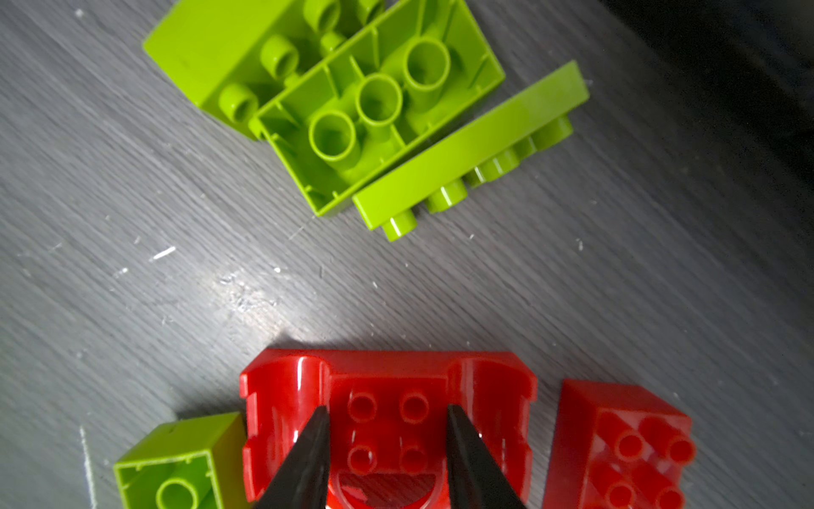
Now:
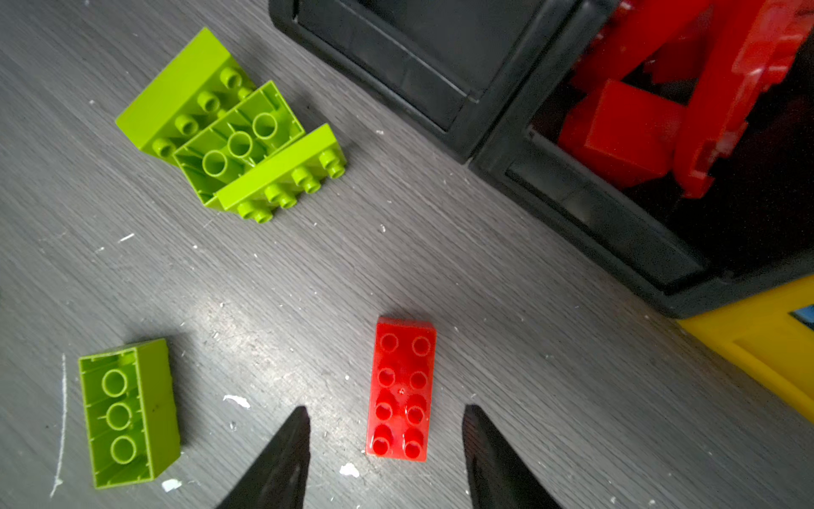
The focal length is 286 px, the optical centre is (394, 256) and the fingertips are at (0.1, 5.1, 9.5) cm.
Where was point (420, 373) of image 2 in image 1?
[674, 492]
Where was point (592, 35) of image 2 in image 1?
out of view
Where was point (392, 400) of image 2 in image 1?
out of view
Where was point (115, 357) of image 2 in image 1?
[175, 464]
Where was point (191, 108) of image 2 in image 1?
[290, 24]
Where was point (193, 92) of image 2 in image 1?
out of view
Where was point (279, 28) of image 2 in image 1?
out of view
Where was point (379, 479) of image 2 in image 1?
out of view
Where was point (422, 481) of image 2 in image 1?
out of view
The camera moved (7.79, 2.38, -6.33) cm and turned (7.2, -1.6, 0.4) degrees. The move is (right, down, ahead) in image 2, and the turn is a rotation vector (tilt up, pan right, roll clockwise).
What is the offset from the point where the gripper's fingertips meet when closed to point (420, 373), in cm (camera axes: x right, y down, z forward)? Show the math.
Match in image 1: (674, 492)
Lens distortion: small
With the camera's turn undone = (674, 492) rotated by (-7.2, 1.6, -0.4) degrees = (730, 567)
Shift in x = 730 - 420 = 310 px
Pixels from centre = 730 - 394 = 336 px
Depth = (focal length * move right - pixels from centre * move ahead) / shift = (286 * 7.79 - 336 * (-6.33)) / 310 = (2227.94 - (-2126.88)) / 310 = 4354.82 / 310 = 14.0 cm
Right of the camera ≈ 1.3 cm
Down from the camera ≈ 5.4 cm
Offset = (right, down, depth) - fingertips = (1.3, 5.4, 14.0) - (0.1, 5.1, 9.5) = (1.2, 0.3, 4.5) cm
Between the fingers? no
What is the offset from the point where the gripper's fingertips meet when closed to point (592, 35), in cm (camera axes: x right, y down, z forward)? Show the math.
Match in image 1: out of view, so can't triangulate
Depth ≈ 8.7 cm
Right of the camera ≈ 6.1 cm
Down from the camera ≈ -6.3 cm
Offset = (right, down, depth) - fingertips = (6.1, -6.3, 8.7) - (0.1, 5.1, 9.5) = (6.0, -11.4, -0.8) cm
Between the fingers? no
